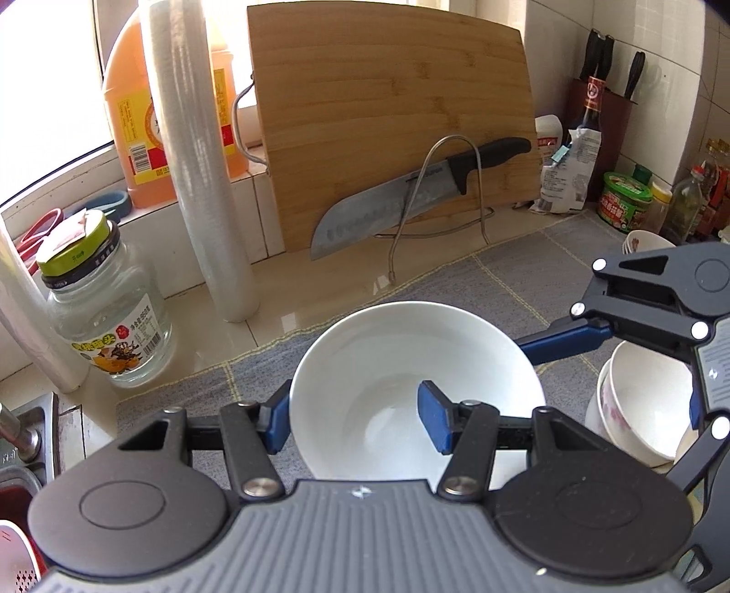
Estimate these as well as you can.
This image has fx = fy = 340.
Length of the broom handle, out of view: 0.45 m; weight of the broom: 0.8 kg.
Question: Report the depth value at pixel (x=264, y=395).
Answer: 25.9 cm

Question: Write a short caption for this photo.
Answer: Gripper at a white bowl on a kitchen counter

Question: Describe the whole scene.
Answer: A gripper with black and blue jaws is at a white bowl over a grey cloth on a tiled kitchen counter. Behind it, a large knife sits in a wire holder in front of a wooden board, with a glass jar, a roll of clear film and a big orange bottle to the left. More white bowls, small bottles, a green tin and a block of knives are on the right.

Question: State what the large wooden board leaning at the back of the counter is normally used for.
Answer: Cutting and chopping food

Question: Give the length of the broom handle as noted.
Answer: 0.45 m

